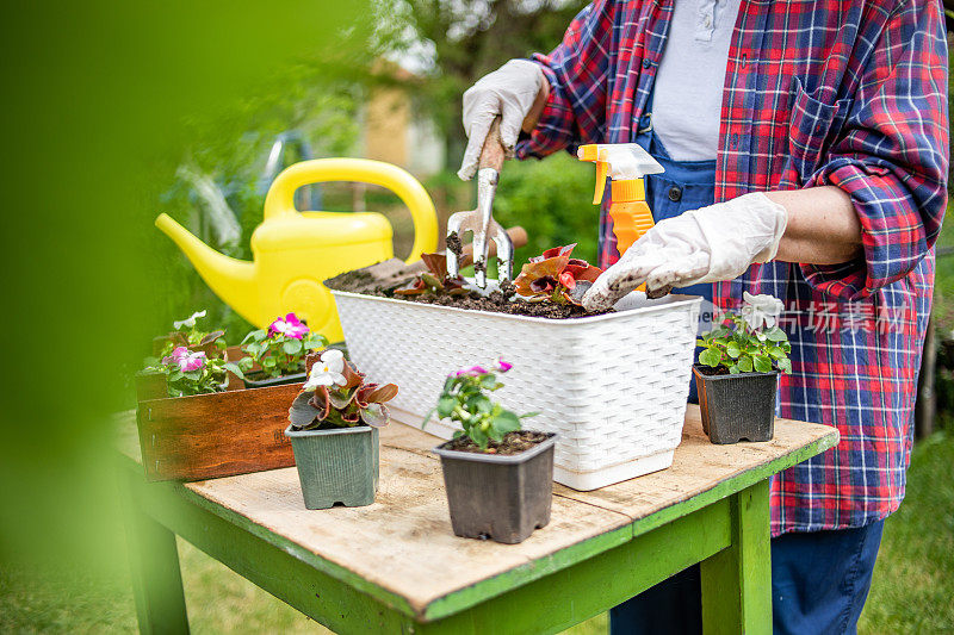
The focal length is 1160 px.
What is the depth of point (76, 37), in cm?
56.1
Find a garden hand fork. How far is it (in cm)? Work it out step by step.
Pixel: (483, 217)
Opposite edges: (477, 285), (496, 117)
Span in the image = √((496 - 477)² + (285 - 117)²) = 169 px
True span ≈ 22.6 cm
Distance = focal length × true span / span in the image = 1160 × 22.6 / 169 = 155.1 cm
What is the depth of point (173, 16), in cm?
56.9
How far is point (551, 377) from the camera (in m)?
1.22
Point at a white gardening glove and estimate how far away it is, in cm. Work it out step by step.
Pixel: (695, 249)
Opposite edges: (583, 297), (786, 213)
Span in the image = √((786 - 583)² + (297 - 213)²) = 220 px
True span ≈ 24.9 cm
Distance = focal length × true span / span in the image = 1160 × 24.9 / 220 = 131.3 cm
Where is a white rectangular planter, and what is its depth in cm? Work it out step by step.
Pixel: (546, 377)
Opposite edges: (346, 334), (682, 398)
Span in the image = √((682 - 346)² + (398 - 334)²) = 342 px
True span ≈ 37.2 cm
Distance = focal length × true span / span in the image = 1160 × 37.2 / 342 = 126.2 cm
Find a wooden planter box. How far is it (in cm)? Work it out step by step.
Pixel: (212, 430)
Opposite edges: (140, 433), (286, 427)
Span in the image = √((286 - 140)² + (433 - 427)²) = 146 px
True span ≈ 16.9 cm
Distance = focal length × true span / span in the image = 1160 × 16.9 / 146 = 134.3 cm
